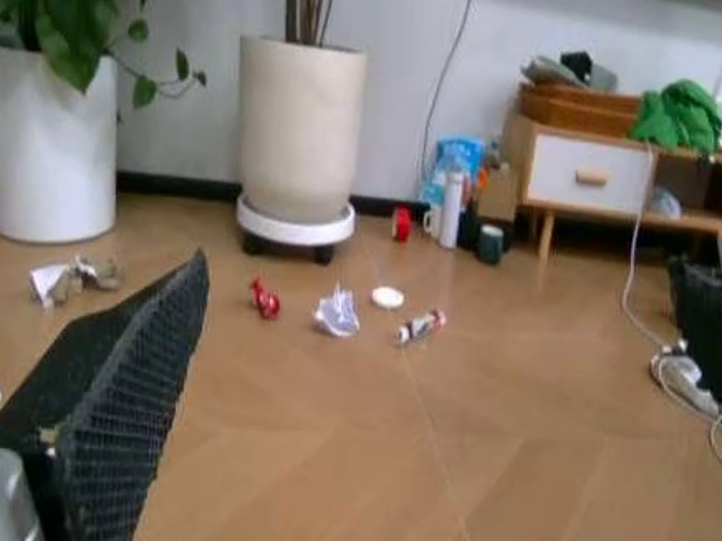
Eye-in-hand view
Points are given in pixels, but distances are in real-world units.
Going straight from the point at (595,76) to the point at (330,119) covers 1.05 meters.
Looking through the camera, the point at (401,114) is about 2.12 meters away.
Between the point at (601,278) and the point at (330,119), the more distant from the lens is the point at (601,278).
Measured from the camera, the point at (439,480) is 0.97 meters away.
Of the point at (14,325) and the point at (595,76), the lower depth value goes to the point at (14,325).
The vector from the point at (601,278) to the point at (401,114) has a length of 0.90 meters.
